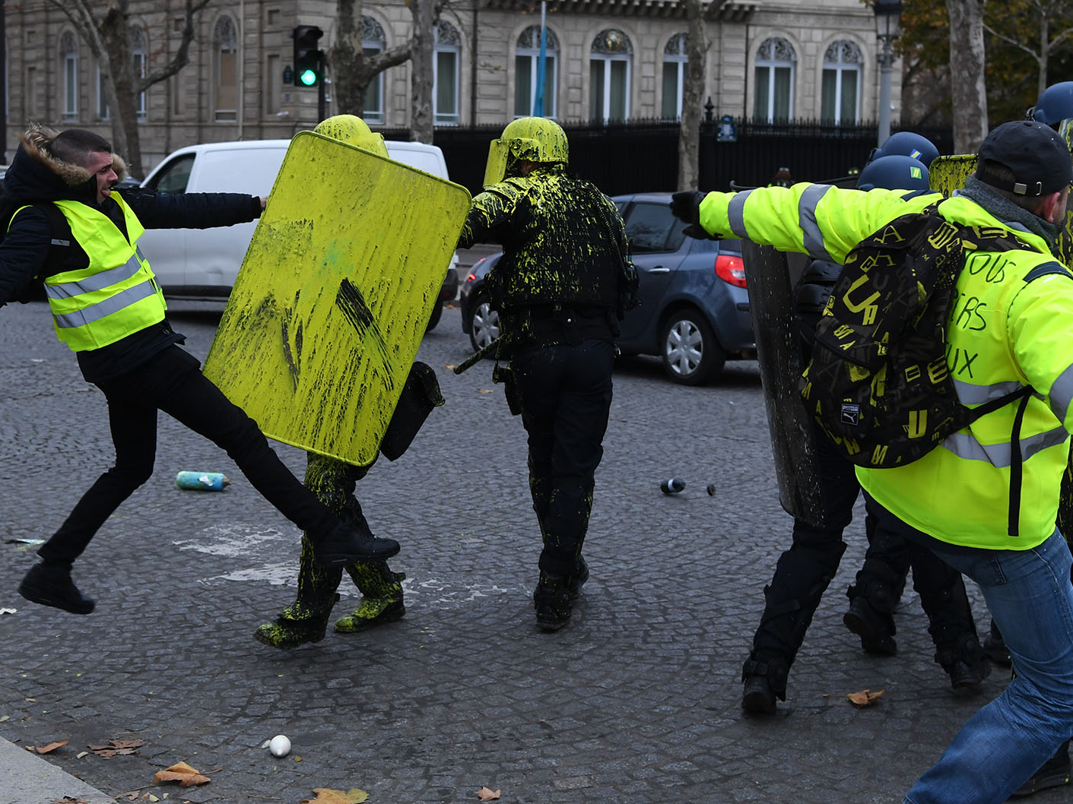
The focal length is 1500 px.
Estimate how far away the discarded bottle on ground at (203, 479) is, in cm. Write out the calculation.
Endpoints: (175, 479), (231, 482)
Actual size ≈ 26.8 cm
Size in the image = sqrt((231 - 175)^2 + (482 - 479)^2) = 56 px
Depth = focal length * actual size / size in the image = 1500 * 26.8 / 56 = 717.9 cm
